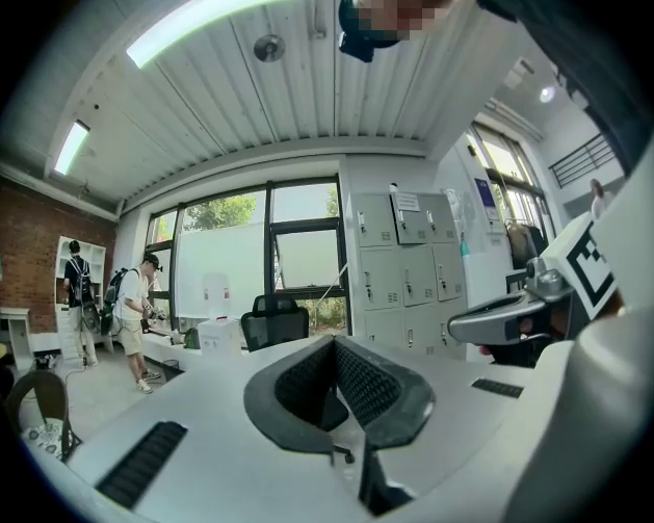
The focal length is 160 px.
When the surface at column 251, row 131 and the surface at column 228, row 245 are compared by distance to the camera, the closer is the surface at column 251, row 131.
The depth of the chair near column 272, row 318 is 1.11 m.
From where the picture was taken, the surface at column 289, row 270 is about 1.88 m away.
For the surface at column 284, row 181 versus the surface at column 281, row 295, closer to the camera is the surface at column 281, row 295.
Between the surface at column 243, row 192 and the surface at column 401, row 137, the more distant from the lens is the surface at column 243, row 192.
